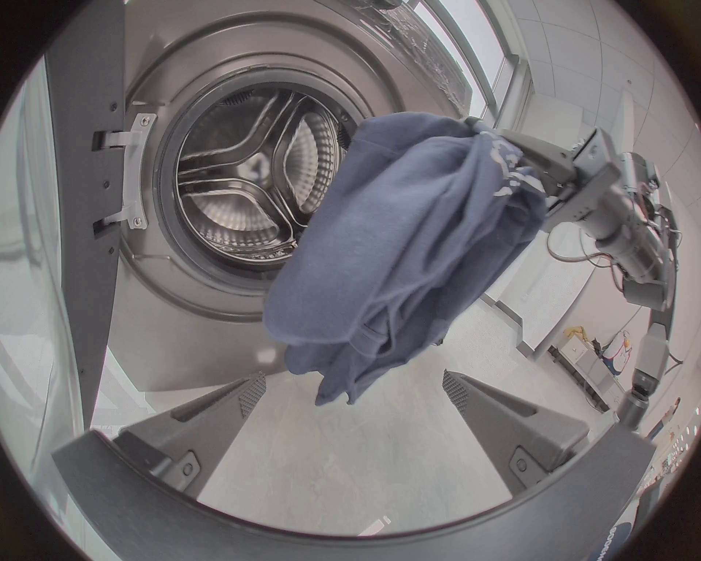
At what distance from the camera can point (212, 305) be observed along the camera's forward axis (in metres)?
0.27

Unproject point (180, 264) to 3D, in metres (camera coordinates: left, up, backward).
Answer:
(0.231, 0.020, -0.203)

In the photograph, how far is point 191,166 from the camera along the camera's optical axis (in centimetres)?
32.6

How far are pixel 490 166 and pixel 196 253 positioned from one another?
0.32 m

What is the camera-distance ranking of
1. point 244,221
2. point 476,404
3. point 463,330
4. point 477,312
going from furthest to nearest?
1. point 477,312
2. point 463,330
3. point 244,221
4. point 476,404

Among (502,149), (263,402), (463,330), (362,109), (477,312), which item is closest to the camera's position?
(502,149)

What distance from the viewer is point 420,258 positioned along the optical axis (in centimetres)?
9.9

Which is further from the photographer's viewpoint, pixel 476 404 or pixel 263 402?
pixel 263 402

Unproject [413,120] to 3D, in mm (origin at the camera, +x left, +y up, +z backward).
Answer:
(-49, 125, -116)

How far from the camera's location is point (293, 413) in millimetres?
411

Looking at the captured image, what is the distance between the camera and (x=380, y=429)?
17.68 inches

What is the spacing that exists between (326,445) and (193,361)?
35.9cm

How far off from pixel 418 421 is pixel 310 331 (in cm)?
62.5

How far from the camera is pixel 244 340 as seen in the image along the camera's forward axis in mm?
336

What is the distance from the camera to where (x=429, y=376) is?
702 millimetres

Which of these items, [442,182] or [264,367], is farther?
[264,367]

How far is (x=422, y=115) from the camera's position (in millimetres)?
115

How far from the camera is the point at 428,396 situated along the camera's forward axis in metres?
0.60

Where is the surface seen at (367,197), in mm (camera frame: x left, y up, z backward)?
(-10, 50, -109)

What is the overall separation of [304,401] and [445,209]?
54.3cm

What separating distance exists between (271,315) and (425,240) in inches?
4.51

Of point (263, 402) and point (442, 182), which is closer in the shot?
point (442, 182)

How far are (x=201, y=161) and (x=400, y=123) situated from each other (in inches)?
18.78
